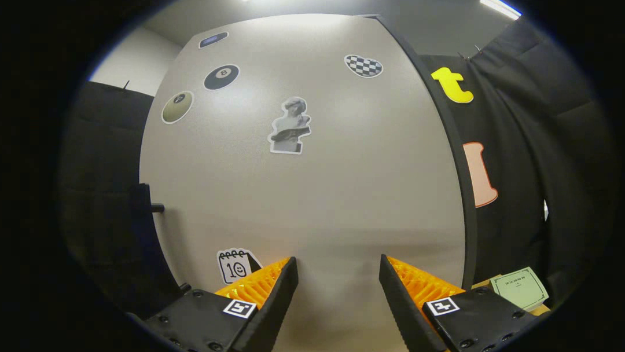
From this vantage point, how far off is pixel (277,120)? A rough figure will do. 19 centimeters
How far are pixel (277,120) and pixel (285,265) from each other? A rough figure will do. 16 centimeters
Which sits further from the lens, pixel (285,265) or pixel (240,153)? pixel (240,153)
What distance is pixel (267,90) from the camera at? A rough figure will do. 20 centimeters
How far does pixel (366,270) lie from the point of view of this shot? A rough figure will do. 16 centimeters
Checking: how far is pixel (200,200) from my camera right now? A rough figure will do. 16 centimeters
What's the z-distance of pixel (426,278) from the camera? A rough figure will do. 9 centimeters
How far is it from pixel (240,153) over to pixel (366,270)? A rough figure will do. 18 centimeters
